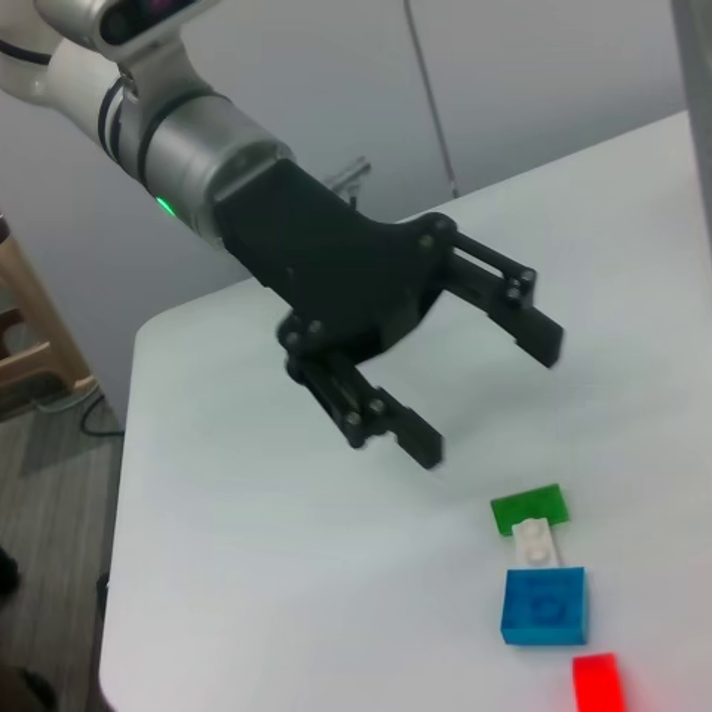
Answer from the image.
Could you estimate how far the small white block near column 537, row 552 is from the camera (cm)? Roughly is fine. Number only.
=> 39
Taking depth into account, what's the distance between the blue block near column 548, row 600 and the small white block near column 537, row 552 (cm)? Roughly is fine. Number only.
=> 3
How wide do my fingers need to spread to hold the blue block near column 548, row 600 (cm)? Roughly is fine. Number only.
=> 3
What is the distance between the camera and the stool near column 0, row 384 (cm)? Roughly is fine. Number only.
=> 225
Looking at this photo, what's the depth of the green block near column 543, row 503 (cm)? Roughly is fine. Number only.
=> 41
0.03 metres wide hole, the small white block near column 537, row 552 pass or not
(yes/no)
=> Yes
